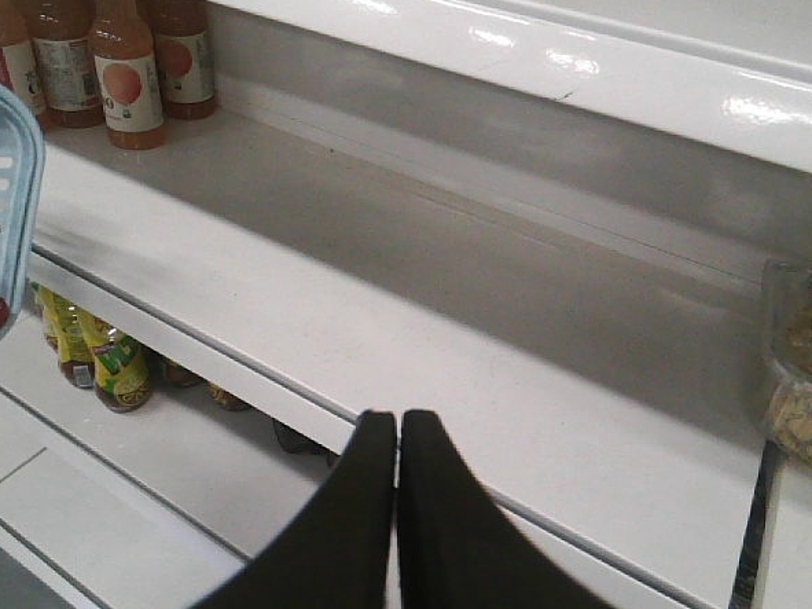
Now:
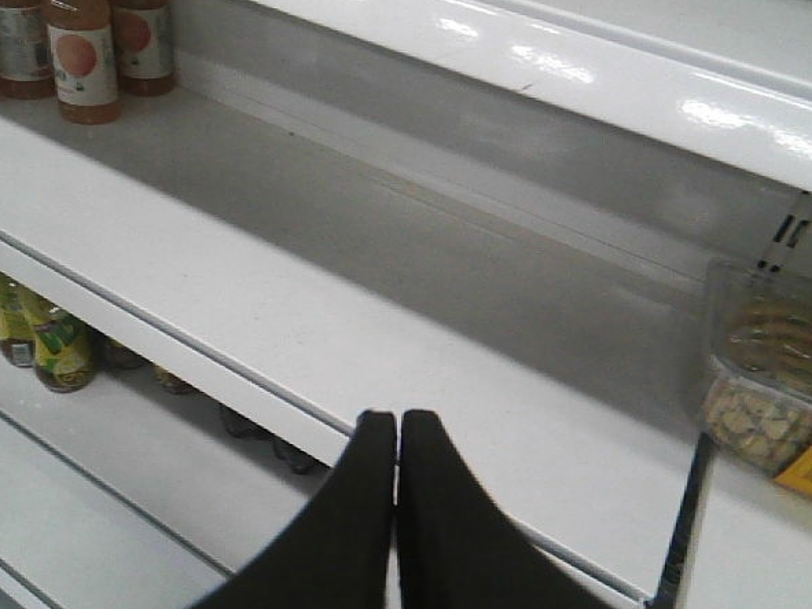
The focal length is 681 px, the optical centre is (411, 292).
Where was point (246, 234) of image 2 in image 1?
[291, 251]
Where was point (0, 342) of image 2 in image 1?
[63, 365]
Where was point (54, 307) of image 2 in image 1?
[111, 328]
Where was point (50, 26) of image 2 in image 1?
[96, 57]
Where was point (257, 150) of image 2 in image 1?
[300, 168]
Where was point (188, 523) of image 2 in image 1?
[245, 538]
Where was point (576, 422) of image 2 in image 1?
[632, 433]
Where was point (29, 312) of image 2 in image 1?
[88, 335]
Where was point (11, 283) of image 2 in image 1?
[71, 307]
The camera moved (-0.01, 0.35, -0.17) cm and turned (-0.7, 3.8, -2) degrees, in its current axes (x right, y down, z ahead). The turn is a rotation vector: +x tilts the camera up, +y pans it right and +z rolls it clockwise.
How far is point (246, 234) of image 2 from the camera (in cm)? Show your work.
Same point in image 1: (291, 251)
Lens distortion: small
Corrected for the turn = (291, 251) rotated by (0.7, -3.8, 2) degrees = (245, 237)
Parallax in y = 237 - 234 = 3 px, too small to triangulate
Depth: about 64.7 cm
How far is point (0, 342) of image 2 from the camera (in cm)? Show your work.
Same point in image 1: (63, 365)
Lens distortion: small
Corrected for the turn = (63, 365) rotated by (0.7, -3.8, 2) degrees = (2, 346)
Parallax in y = 346 - 342 = 4 px, too small to triangulate
Depth: about 83.2 cm
